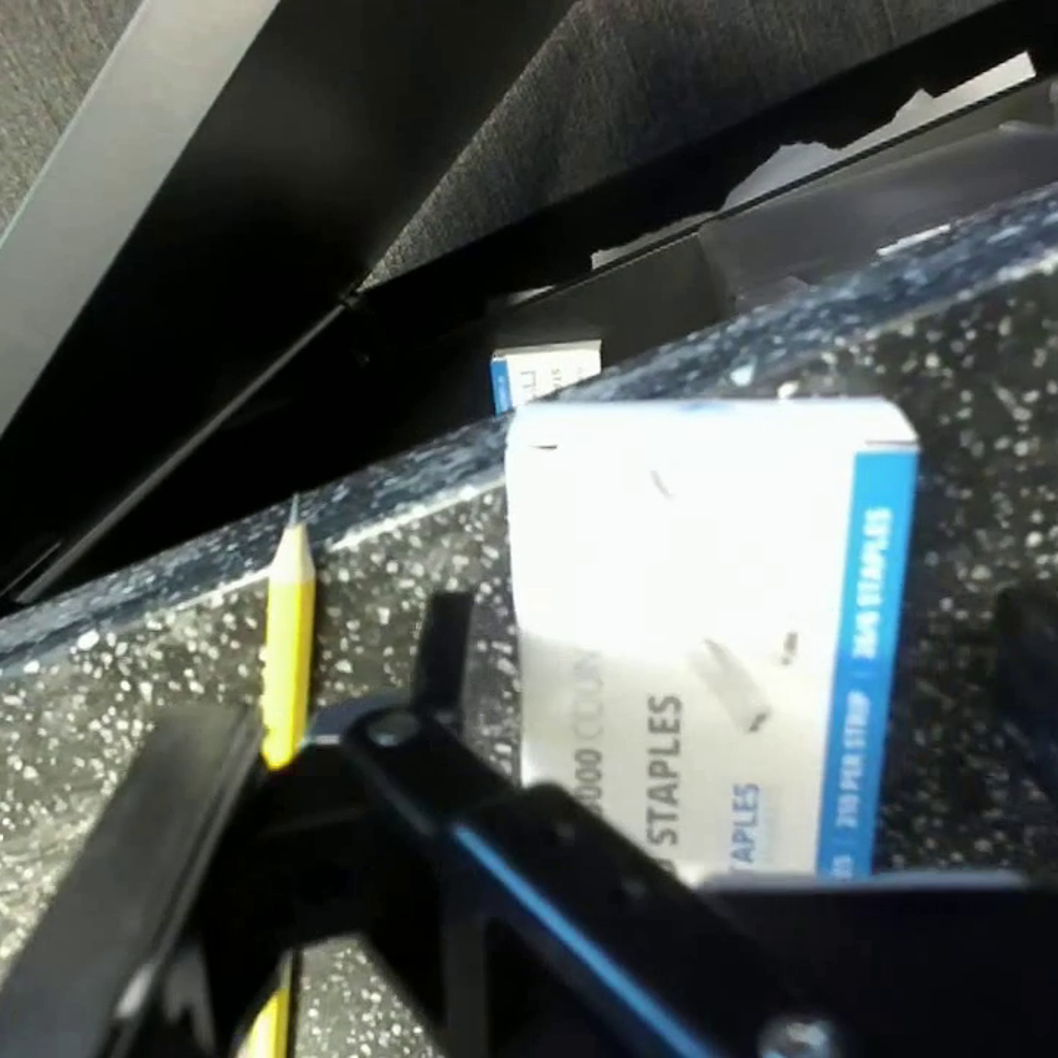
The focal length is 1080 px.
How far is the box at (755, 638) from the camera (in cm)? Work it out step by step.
Real size ~ 5.6 cm
Edge pixels: (517, 638), (898, 638)
Size in the image = 898 - 517 = 381 px
Distance = focal length * real size / size in the image = 1080 * 5.6 / 381 = 15.9 cm
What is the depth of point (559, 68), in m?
0.95
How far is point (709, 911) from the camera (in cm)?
8.5
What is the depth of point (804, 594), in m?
0.15
